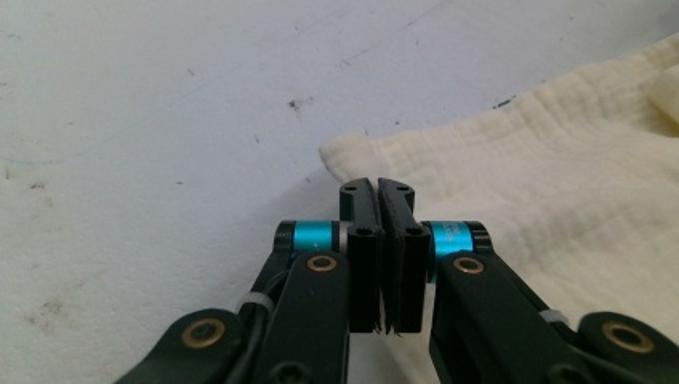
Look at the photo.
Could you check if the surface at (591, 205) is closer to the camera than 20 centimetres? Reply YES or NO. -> YES.
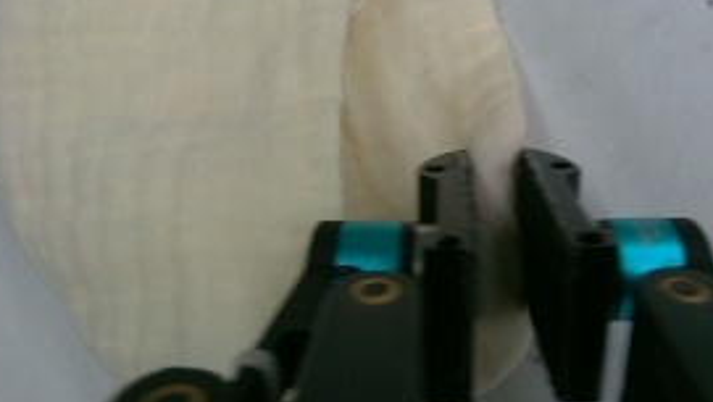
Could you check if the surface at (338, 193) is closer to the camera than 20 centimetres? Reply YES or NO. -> YES.
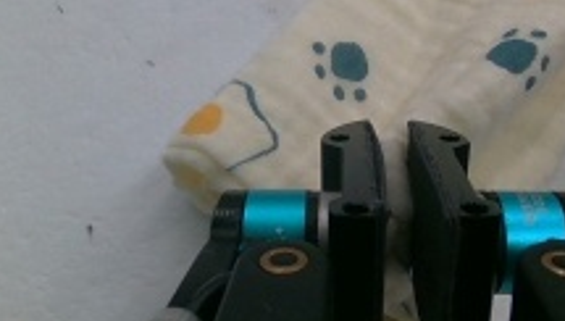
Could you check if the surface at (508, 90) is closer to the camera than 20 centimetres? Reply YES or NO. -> YES.
